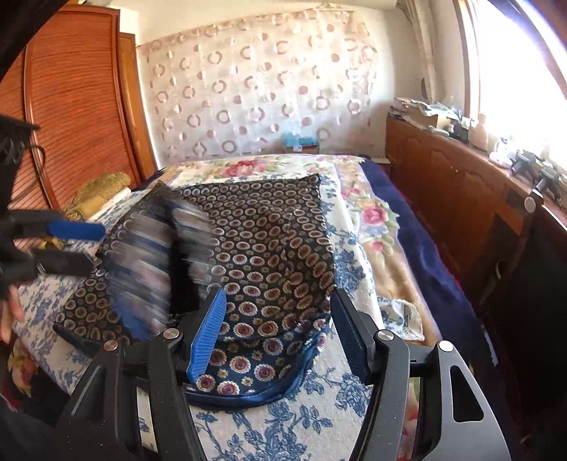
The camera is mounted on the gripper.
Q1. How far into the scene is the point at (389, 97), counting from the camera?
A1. 160.5 centimeters.

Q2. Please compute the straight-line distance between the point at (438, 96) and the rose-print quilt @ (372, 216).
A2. 156.0 centimeters.

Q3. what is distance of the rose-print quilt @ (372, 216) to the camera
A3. 77.4 centimeters.

